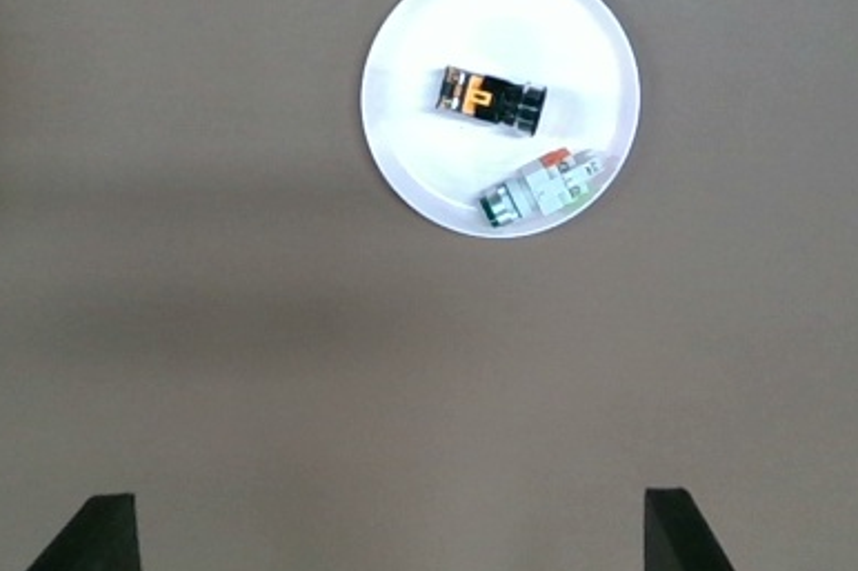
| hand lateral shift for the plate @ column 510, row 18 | 0.06 m right. |
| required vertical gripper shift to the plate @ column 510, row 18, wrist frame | 0.13 m up. |
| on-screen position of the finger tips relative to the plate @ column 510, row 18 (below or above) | Below. |
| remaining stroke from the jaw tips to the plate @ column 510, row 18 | 0.42 m. |
